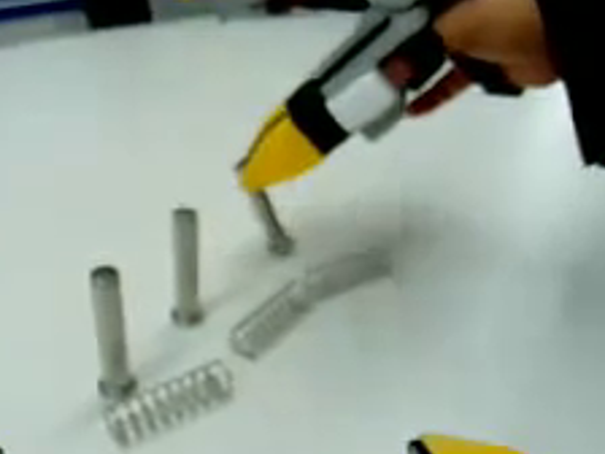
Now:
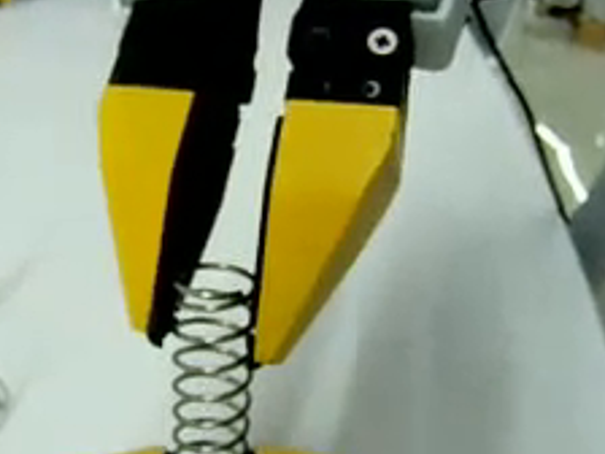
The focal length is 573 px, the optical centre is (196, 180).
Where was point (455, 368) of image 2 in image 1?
out of view
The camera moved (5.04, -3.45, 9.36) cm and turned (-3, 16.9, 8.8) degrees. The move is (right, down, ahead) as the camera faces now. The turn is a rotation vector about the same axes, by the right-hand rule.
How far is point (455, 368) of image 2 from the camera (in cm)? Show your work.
Same point in image 1: out of view, so can't triangulate
Estimated depth ≈ 20.4 cm
